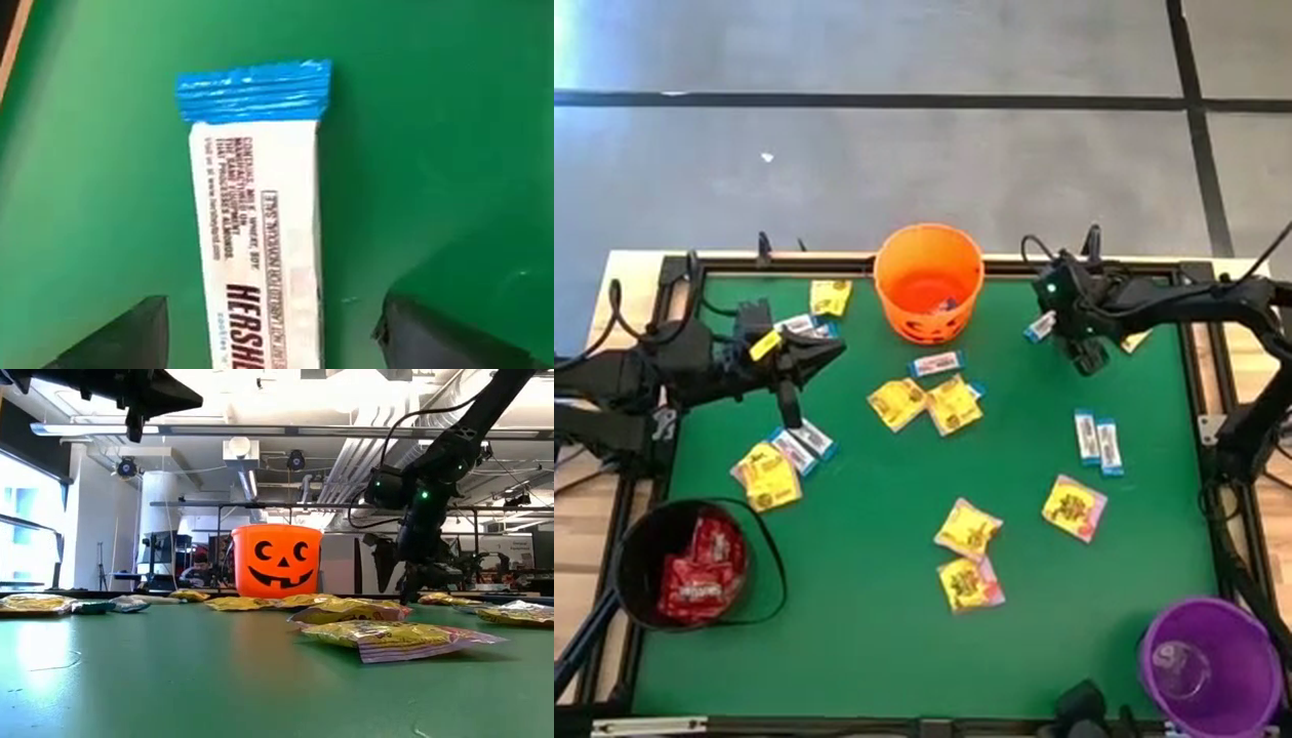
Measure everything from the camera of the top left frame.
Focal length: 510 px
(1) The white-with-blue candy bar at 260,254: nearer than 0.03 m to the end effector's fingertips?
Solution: Yes
